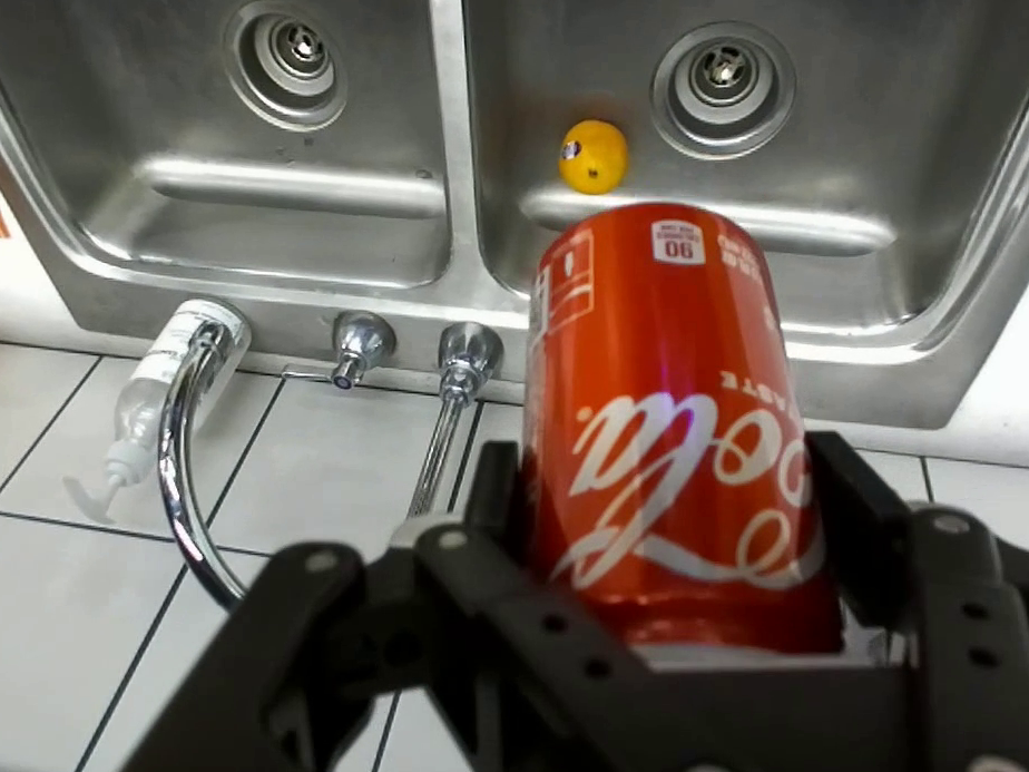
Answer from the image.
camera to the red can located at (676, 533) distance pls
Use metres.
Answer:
Roughly 0.13m.
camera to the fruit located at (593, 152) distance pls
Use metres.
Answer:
Roughly 0.66m.
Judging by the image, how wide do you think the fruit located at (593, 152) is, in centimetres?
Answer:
About 6cm.
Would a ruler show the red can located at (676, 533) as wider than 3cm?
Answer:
yes
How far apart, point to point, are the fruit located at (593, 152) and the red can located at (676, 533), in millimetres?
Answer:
I'd say 580mm.
